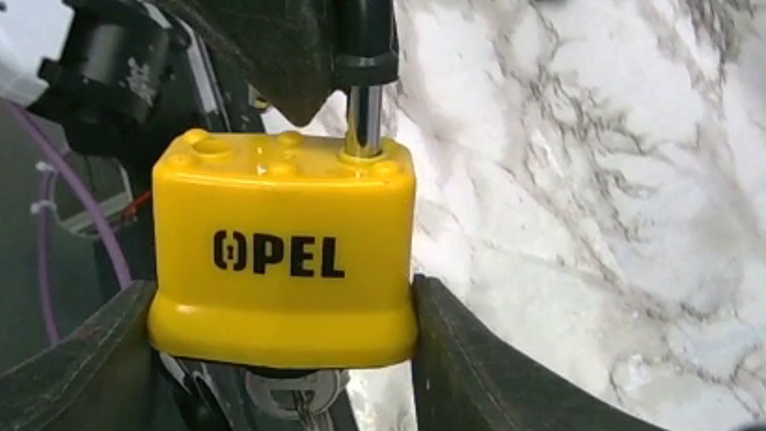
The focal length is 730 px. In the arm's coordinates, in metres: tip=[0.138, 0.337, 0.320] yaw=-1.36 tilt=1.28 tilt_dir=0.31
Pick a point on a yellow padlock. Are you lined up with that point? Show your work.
Yellow padlock: at (284, 234)
Where the gripper would land if lowered straight down: (290, 293)
Gap right in the picture ≈ 0.009 m
Gap up in the picture ≈ 0.002 m
Picture right, in the arm's axes = (cos(yaw), sin(yaw)) = (cos(-1.36), sin(-1.36)) = (0.209, -0.978)
Picture up, in the arm's axes = (-sin(yaw), cos(yaw)) = (0.978, 0.209)
Move = gap right × picture right + gap up × picture up = 0.009 × (0.209, -0.978) + 0.002 × (0.978, 0.209) = (0.004, -0.008) m
Target = tip + move = (0.138, 0.337) + (0.004, -0.008) = (0.142, 0.329) m
Length of the move = √(0.004² + (-0.008)²) = 0.009 m
Lined up (within 0.02 m)? 0.009 < 0.02, so yes
